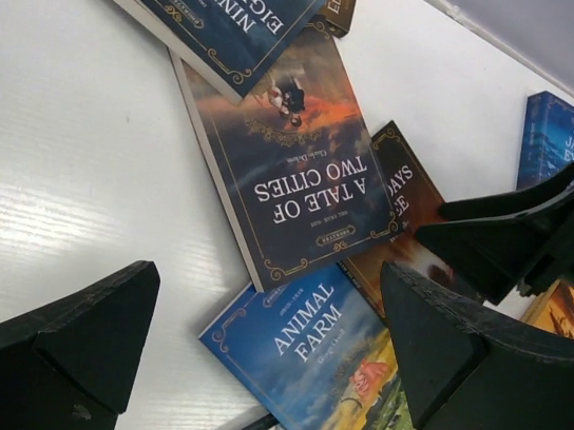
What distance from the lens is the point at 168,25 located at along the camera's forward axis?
0.289 metres

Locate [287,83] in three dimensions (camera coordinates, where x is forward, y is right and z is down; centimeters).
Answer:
(34.3, 0.0, -10.8)

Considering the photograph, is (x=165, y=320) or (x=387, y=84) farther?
(x=387, y=84)

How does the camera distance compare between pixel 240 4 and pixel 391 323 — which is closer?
pixel 391 323

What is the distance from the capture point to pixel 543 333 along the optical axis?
83mm

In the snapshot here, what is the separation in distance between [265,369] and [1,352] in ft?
0.852

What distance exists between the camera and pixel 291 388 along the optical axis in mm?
317

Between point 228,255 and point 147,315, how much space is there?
0.618 ft

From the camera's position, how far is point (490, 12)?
0.494 m

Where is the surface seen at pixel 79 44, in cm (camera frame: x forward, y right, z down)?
(29.5, -14.9, -12.2)

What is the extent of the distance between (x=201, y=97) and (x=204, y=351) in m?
0.192

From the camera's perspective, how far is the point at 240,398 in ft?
1.057

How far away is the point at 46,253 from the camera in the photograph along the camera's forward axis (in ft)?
0.893

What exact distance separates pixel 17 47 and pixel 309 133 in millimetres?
215

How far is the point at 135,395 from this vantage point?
11.33 inches

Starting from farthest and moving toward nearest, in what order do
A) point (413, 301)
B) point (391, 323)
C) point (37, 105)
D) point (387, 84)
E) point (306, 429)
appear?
point (387, 84) → point (306, 429) → point (37, 105) → point (391, 323) → point (413, 301)

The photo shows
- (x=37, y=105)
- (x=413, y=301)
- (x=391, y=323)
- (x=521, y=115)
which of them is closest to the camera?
(x=413, y=301)

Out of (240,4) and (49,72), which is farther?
(240,4)

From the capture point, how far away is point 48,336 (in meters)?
0.082

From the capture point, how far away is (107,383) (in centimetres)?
10.9

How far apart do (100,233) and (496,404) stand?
275mm

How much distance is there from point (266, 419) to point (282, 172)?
196 mm

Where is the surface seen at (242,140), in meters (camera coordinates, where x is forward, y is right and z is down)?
(0.314, -0.034, -0.056)
